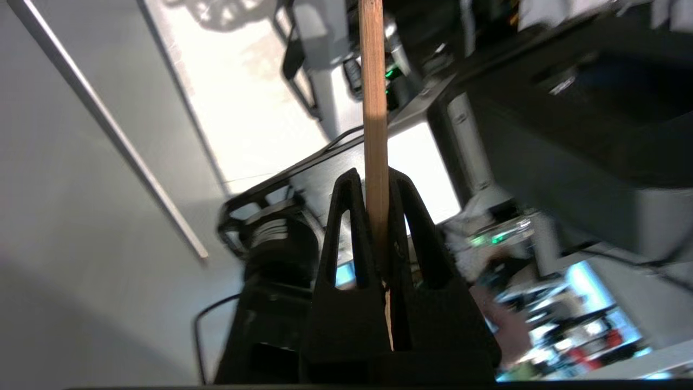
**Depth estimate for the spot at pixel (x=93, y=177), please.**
about 15.1 in

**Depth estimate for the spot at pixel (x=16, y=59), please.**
about 12.1 in

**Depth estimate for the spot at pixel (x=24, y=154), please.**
about 11.4 in

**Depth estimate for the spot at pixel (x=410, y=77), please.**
about 29.4 in

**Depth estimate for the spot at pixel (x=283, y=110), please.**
about 39.8 in

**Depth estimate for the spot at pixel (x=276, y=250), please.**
about 14.1 in

